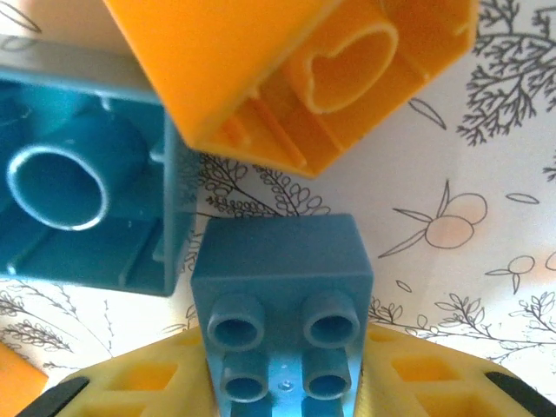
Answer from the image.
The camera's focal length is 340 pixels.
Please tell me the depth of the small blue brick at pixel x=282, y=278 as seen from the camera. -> 2.3 inches
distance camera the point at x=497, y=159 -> 2.6 inches
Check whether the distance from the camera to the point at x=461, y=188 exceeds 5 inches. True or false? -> false
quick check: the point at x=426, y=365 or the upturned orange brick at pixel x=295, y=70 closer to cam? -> the upturned orange brick at pixel x=295, y=70
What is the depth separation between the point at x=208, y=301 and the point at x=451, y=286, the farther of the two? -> 0.9 inches
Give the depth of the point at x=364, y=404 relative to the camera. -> 2.9 inches
